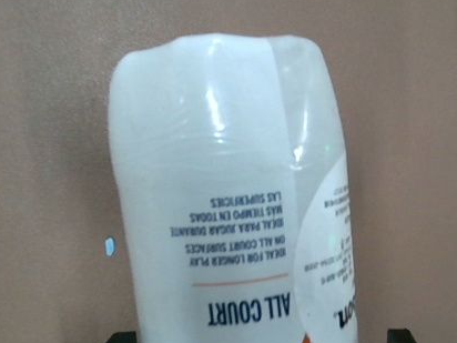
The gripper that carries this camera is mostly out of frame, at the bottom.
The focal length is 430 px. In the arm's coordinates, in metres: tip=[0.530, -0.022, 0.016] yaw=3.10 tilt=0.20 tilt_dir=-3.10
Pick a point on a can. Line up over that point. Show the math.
Can: at (234, 235)
Going straight down, the gripper lands at: (262, 337)
Gap right in the picture ~ -0.013 m
Gap up in the picture ~ 0.050 m
Picture right, in the arm's axes = (cos(yaw), sin(yaw)) = (cos(3.10), sin(3.10)) = (-0.999, 0.042)
Picture up, in the arm's axes = (-sin(yaw), cos(yaw)) = (-0.042, -0.999)
Move = gap right * picture right + gap up * picture up = -0.013 * (-0.999, 0.042) + 0.050 * (-0.042, -0.999) = (0.011, -0.050) m
Goal = tip + move = (0.530, -0.022) + (0.011, -0.050) = (0.541, -0.072) m
Distance to move = sqrt(0.011**2 + (-0.050)**2) = 0.051 m
Already lined up (within 0.02 m)? 0.051 >= 0.02, so no
